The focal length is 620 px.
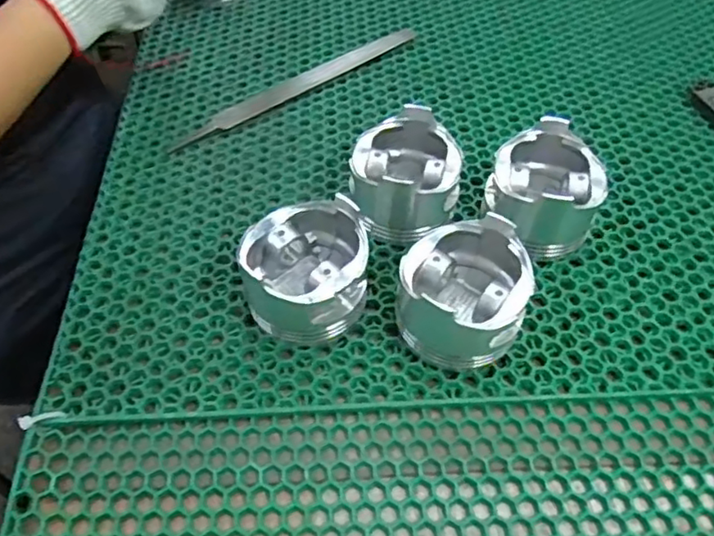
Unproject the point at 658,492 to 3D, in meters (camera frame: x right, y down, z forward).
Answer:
(0.155, 0.115, 0.318)

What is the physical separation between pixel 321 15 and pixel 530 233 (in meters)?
0.316

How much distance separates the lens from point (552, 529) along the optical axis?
307 mm

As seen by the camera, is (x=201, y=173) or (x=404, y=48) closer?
(x=201, y=173)

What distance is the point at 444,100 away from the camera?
0.508 metres

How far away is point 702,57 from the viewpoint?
0.545 m

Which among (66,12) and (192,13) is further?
(192,13)

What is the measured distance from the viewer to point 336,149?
466 millimetres

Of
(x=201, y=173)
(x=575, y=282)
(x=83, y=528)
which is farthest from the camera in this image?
(x=201, y=173)

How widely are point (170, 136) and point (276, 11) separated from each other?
7.48 inches

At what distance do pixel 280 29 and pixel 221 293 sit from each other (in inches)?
11.77

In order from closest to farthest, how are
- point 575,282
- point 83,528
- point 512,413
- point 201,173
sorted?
point 83,528, point 512,413, point 575,282, point 201,173

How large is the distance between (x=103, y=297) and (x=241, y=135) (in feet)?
0.544

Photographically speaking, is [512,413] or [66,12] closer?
[512,413]

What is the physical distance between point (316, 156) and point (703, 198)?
0.278m

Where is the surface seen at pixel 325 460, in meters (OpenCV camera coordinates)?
(-0.016, 0.100, 0.323)

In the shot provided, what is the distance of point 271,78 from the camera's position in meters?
0.525

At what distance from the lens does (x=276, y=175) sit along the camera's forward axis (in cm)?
45.2

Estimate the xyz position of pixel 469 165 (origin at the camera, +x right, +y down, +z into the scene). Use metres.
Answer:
(0.083, -0.076, 0.460)

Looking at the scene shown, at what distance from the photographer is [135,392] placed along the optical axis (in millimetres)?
343

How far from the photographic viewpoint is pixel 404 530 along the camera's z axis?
0.304 m

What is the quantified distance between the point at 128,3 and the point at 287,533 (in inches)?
15.23

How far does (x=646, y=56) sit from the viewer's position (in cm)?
54.9
